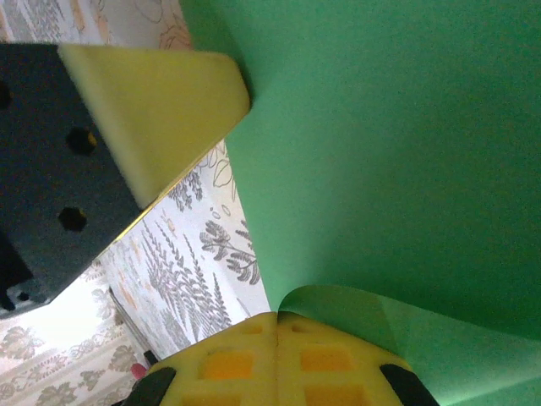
Prompt: i need the depth for the paper at (380, 127)
A: 6.1 centimetres
B: 1.4 centimetres
C: 2.9 centimetres
Response: A

Prompt: distance camera the surface at (93, 46)
A: 6.3 centimetres
B: 23.8 centimetres
C: 12.3 centimetres
Response: A

Prompt: Measure the straight-line distance from the paper at (380, 127) to the surface at (93, 46).
A: 5.7 centimetres
B: 1.1 centimetres
C: 1.9 centimetres
D: 3.3 centimetres
Response: A

Prompt: Where along the depth axis is the surface at (403, 255), counting from the camera?
A: 3.6 centimetres
B: 6.8 centimetres
C: 12.6 centimetres
Response: B

Prompt: Depth of the surface at (68, 35) minus depth of the surface at (469, 384)?
A: 14.6 centimetres
B: 40.5 centimetres
C: 24.3 centimetres
Response: A

Prompt: Checking: how far is the surface at (56, 203) from my camera right now?
A: 3.0 centimetres
B: 1.9 centimetres
C: 4.6 centimetres
D: 7.1 centimetres
Response: D

Prompt: Tell me the distance between the camera and the surface at (321, 37).
A: 11.0 centimetres
B: 6.4 centimetres
C: 18.8 centimetres
D: 32.1 centimetres
Response: B

Prompt: what is distance of the surface at (147, 156) to the camera
A: 14.5 centimetres
B: 10.0 centimetres
C: 20.9 centimetres
D: 7.0 centimetres
Response: D

